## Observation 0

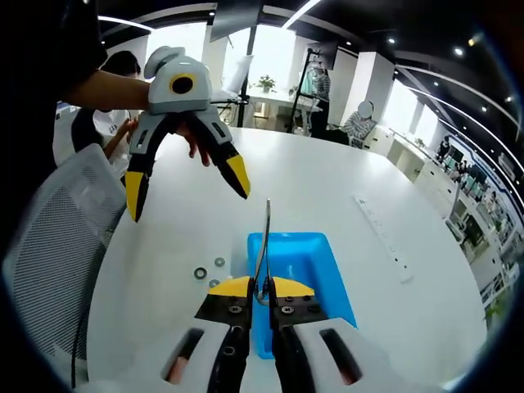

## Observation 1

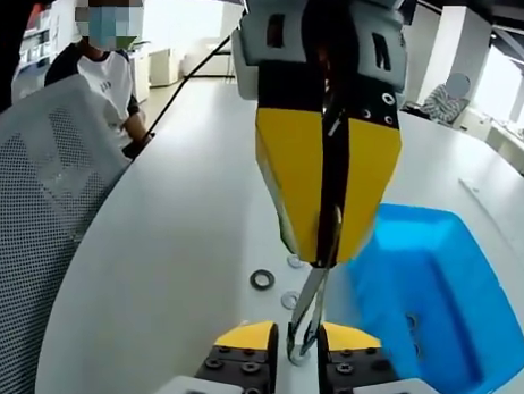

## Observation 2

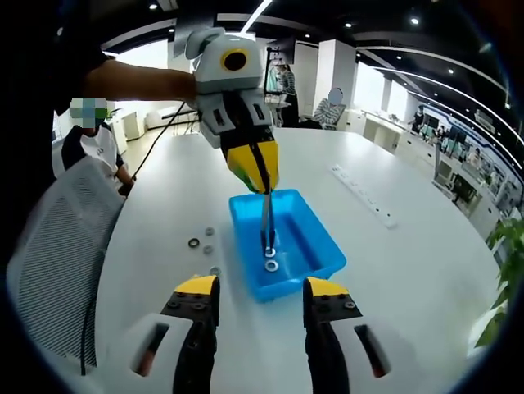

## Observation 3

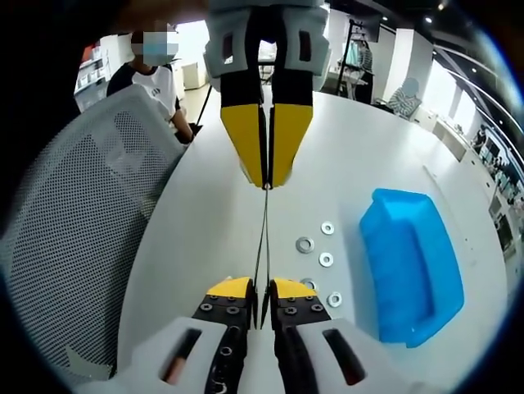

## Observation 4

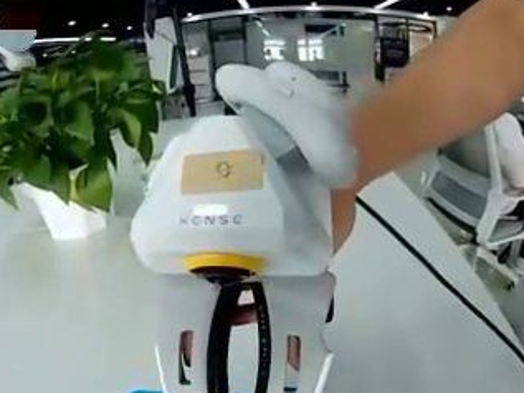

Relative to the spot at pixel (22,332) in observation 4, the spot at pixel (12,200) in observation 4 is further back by 14.7 cm.
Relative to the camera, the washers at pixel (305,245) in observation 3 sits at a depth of 17.4 cm.
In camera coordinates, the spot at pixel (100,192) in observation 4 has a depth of 48.3 cm.
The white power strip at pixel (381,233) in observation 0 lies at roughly 35.6 cm from the camera.
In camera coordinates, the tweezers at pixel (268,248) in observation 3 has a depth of 17.1 cm.
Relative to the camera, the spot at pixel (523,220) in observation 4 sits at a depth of 124.0 cm.
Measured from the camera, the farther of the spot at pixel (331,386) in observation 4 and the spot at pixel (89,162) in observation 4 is the spot at pixel (89,162) in observation 4.
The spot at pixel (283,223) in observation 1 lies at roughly 7.7 cm from the camera.
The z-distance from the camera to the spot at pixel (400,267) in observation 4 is 41.5 cm.
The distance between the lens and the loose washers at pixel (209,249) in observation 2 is 25.6 cm.
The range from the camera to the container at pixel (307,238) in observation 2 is 27.0 cm.
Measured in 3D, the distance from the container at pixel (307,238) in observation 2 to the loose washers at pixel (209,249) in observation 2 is 15.8 cm.
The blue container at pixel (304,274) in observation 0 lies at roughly 25.3 cm from the camera.
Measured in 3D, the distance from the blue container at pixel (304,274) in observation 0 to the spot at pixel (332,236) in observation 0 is 11.8 cm.
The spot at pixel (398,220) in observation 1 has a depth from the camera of 18.3 cm.
